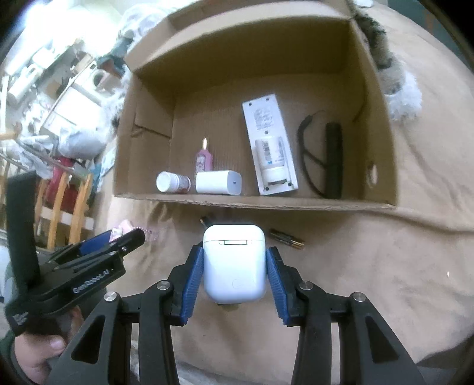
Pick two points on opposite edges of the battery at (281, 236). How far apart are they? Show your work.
Actual size: about 4.2 cm
Opposite edges: (268, 231), (304, 246)
Apparent size = sqrt((304 - 268)^2 + (246 - 231)^2) = 39 px
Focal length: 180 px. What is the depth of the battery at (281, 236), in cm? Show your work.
Depth = focal length * actual size / apparent size = 180 * 4.2 / 39 = 19.4 cm
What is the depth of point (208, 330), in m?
0.18
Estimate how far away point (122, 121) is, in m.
0.19
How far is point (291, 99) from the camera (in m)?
0.20
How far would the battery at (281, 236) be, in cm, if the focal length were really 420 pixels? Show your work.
Depth = focal length * actual size / apparent size = 420 * 4.2 / 39 = 45.2 cm
